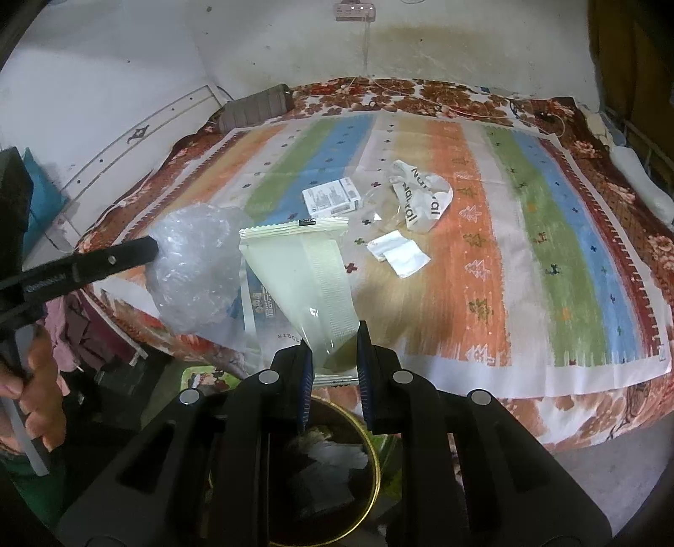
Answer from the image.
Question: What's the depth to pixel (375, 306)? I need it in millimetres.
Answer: 331

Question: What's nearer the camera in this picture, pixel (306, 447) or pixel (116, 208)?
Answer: pixel (306, 447)

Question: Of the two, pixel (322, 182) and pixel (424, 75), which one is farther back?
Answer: pixel (424, 75)

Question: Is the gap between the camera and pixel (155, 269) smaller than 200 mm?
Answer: yes

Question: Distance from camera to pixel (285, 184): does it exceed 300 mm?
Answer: yes

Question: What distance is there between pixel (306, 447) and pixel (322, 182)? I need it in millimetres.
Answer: 589

